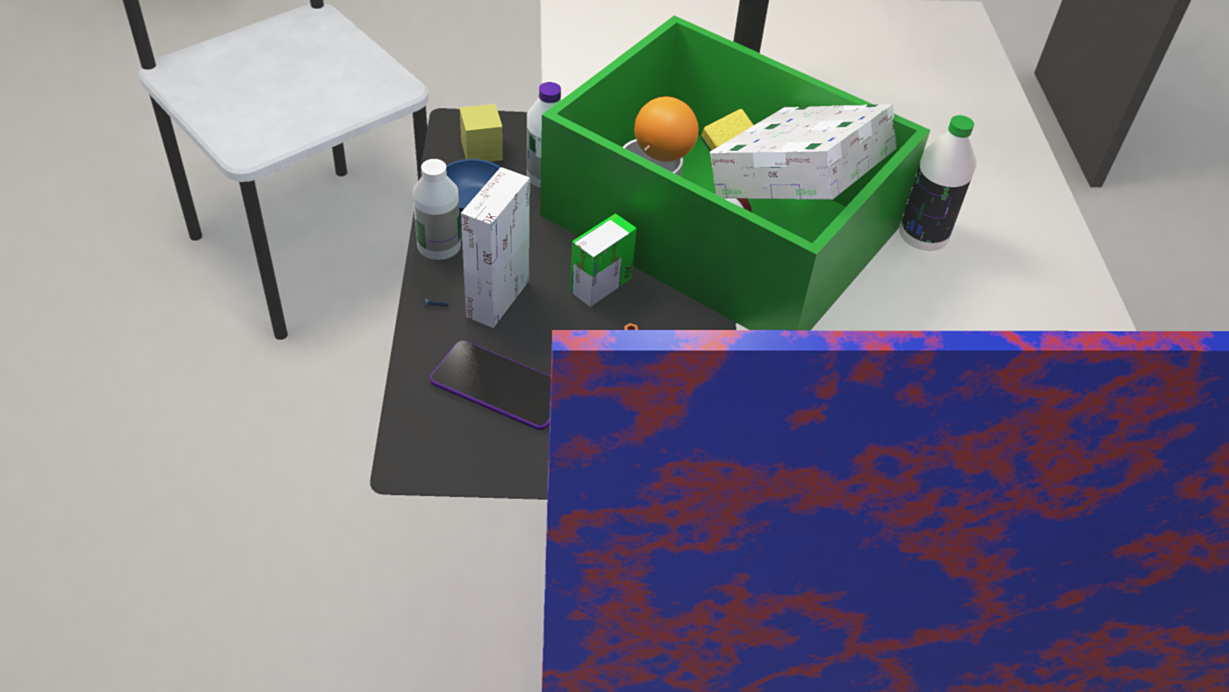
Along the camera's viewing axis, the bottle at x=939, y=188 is one hundred fifty-four centimetres out.
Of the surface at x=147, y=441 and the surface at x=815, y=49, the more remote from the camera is the surface at x=147, y=441.
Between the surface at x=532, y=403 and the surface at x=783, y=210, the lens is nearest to the surface at x=532, y=403.
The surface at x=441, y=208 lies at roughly one hundred forty-eight centimetres from the camera.
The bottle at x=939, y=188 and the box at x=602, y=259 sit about forty-six centimetres from each other.
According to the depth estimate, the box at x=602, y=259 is one hundred forty-six centimetres from the camera.
